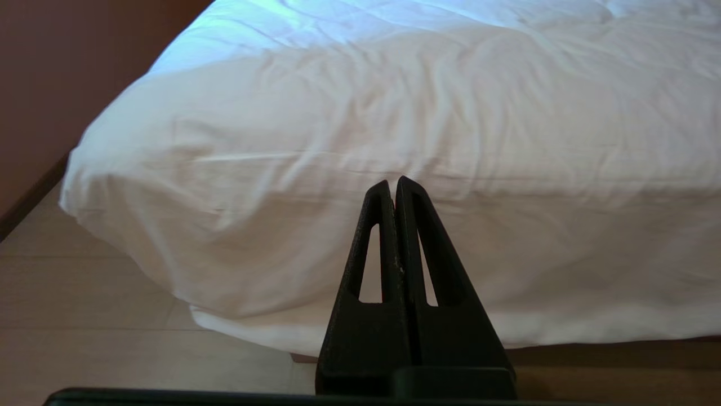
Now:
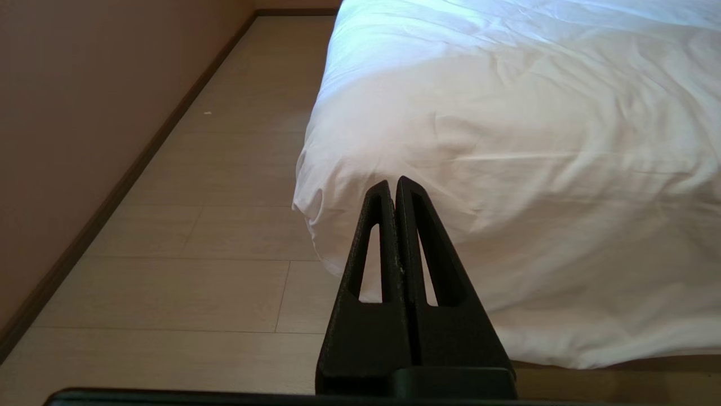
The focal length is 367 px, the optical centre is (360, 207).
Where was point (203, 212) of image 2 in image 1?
hidden
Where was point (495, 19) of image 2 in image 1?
[311, 21]
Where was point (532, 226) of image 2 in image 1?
[274, 225]
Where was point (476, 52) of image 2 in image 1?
[260, 55]
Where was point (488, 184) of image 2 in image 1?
[223, 184]
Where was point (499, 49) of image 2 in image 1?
[284, 51]
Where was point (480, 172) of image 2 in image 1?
[215, 173]
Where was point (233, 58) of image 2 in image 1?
hidden
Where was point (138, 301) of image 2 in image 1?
[37, 299]
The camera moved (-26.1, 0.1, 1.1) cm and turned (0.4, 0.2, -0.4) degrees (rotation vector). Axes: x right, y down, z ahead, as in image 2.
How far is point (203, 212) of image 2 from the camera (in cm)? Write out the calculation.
Same point in image 1: hidden, so can't triangulate
Depth by eye ≈ 106.6 cm
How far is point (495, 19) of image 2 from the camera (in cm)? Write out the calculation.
Same point in image 1: (311, 21)
Lens distortion: small
Without the rotation = (311, 21) rotated by (-0.4, -0.2, 0.4) degrees = (311, 24)
Shift in x = 311 - 495 = -184 px
Pixels from centre = 311 - 360 = -49 px
Depth = (focal length * move right - pixels from centre * move ahead) / shift = (367 * (-26.1) - (-49) * 1.1) / (-184) = (-9578.7 - (-53.9)) / (-184) = -9524.8 / (-184) = 51.8 cm
